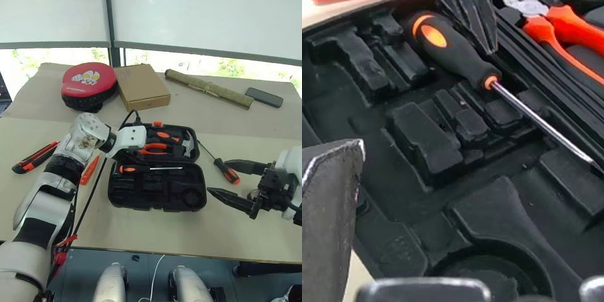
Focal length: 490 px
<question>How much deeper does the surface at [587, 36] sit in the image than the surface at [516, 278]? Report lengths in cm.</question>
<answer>9.5</answer>
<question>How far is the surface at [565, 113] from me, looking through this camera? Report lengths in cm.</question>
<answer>27.7</answer>
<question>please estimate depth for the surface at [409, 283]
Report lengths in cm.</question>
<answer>5.1</answer>
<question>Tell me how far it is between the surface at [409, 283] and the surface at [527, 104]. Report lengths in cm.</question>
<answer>23.8</answer>
